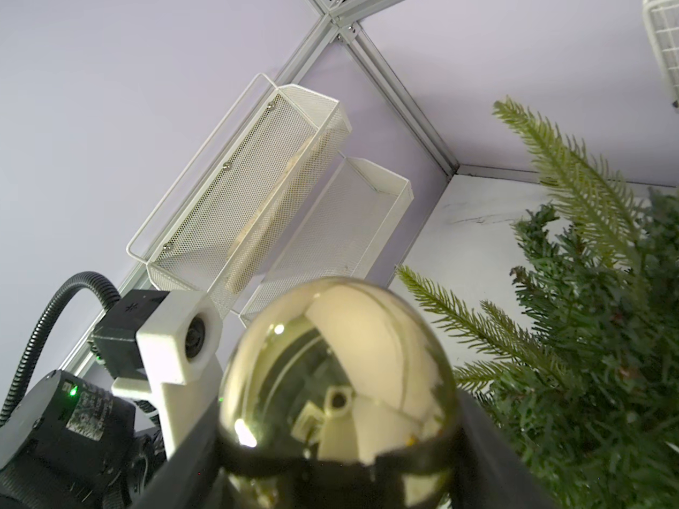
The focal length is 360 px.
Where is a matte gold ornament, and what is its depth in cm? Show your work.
Location: (338, 409)
Edge pixels: (220, 406), (458, 406)
Apparent span = 458 − 220 = 238 px
Physical span ≈ 4.7 cm
Distance = focal length × physical span / apparent span = 360 × 4.7 / 238 = 7.1 cm
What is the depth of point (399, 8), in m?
0.540
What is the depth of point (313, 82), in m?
0.627
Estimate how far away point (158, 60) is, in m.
0.507
